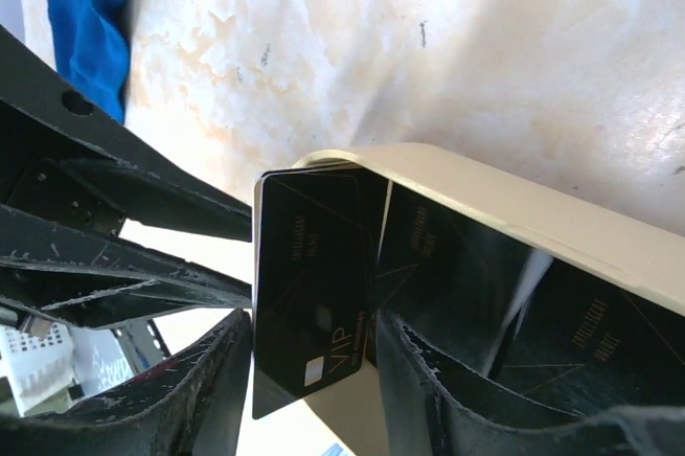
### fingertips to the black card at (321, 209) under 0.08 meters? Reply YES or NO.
YES.

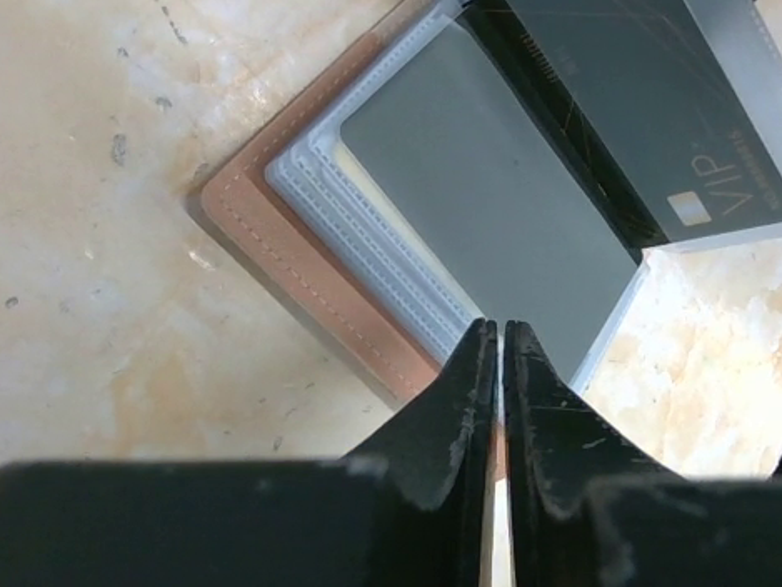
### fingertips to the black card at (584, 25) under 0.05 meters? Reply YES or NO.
NO.

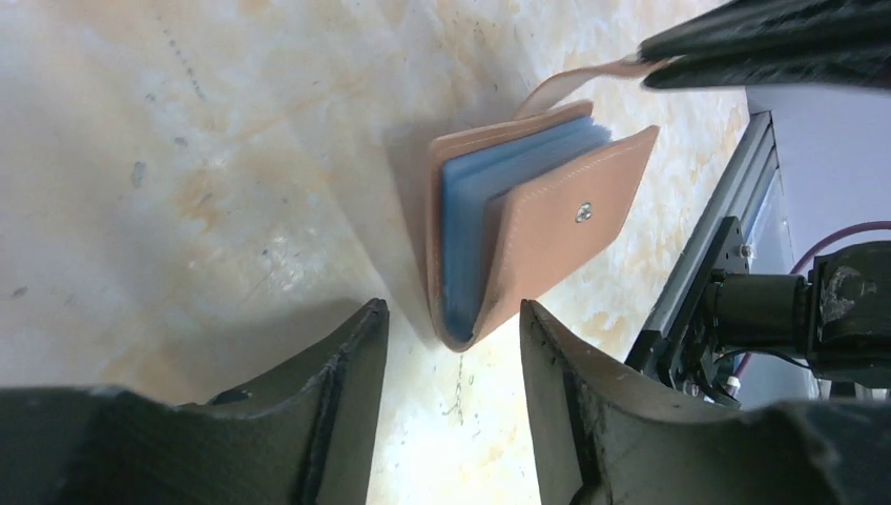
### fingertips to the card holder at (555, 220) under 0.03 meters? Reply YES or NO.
NO.

